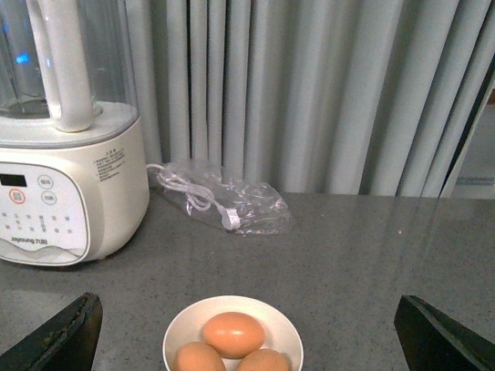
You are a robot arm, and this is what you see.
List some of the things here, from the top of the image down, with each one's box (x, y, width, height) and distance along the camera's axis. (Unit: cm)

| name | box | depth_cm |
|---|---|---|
| clear plastic bag | [148, 160, 146, 74] | 60.5 |
| white power cord | [146, 164, 95, 67] | 60.6 |
| brown egg | [202, 312, 63, 46] | 32.4 |

